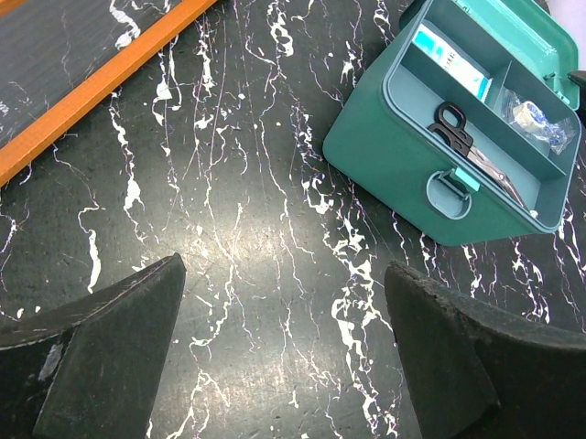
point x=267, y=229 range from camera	14.3 inches
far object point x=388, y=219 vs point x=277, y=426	Point x=388, y=219
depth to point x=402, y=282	4.9 inches
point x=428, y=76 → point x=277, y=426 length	13.9 inches
